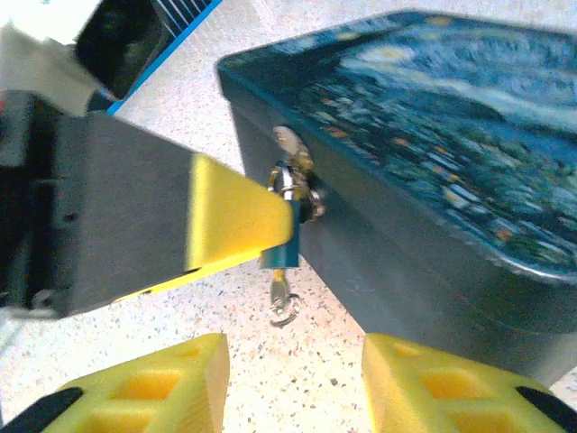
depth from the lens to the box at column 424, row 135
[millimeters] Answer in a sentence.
The box at column 424, row 135 sits 107 millimeters from the camera.
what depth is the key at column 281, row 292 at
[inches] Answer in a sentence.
In this image, the depth of the key at column 281, row 292 is roughly 5.0 inches.
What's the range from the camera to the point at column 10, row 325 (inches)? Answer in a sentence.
The depth of the point at column 10, row 325 is 14.4 inches.
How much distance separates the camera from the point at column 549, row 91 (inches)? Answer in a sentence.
The camera sees the point at column 549, row 91 at a depth of 4.6 inches.
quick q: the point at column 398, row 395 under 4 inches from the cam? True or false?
True
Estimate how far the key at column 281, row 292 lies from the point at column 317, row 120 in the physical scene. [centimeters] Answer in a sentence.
The distance separating the point at column 317, row 120 and the key at column 281, row 292 is roughly 6.2 centimeters.
